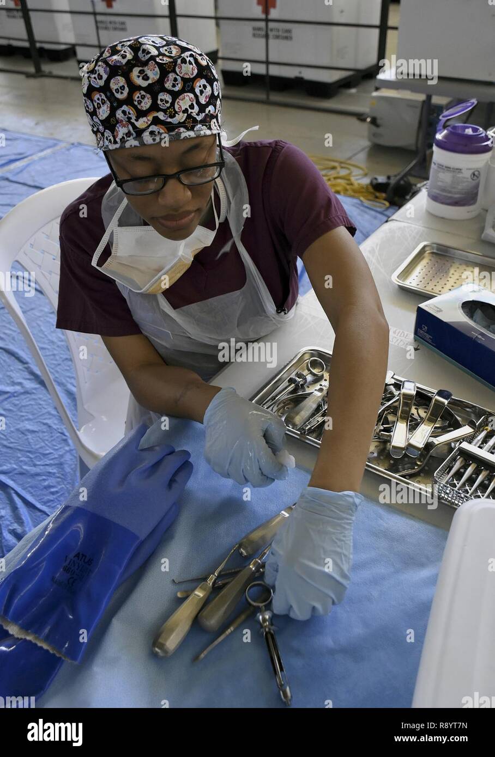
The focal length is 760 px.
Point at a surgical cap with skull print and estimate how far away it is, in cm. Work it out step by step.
Position in the image: (151, 92)
Endpoints: (84, 95), (219, 91)
Apparent span = √((219 - 84)² + (95 - 91)²) = 135 px
True span ≈ 17.4 cm
Distance from the camera = focal length × true span / apparent span = 760 × 17.4 / 135 = 98.0 cm
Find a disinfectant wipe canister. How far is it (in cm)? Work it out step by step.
Position in the image: (458, 166)
Endpoints: (452, 218), (465, 103)
Apparent span = √((465 - 452)² + (218 - 103)²) = 116 px
True span ≈ 23.3 cm
Distance from the camera = focal length × true span / apparent span = 760 × 23.3 / 116 = 152.7 cm
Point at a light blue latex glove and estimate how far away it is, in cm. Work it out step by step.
Position in the image: (313, 554)
Endpoints: (293, 616), (333, 492)
Apparent span = √((333 - 293)² + (616 - 492)²) = 130 px
True span ≈ 14.6 cm
Distance from the camera = focal length × true span / apparent span = 760 × 14.6 / 130 = 85.4 cm
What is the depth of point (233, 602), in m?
0.835
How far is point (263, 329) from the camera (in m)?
1.256
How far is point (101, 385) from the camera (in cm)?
152.9
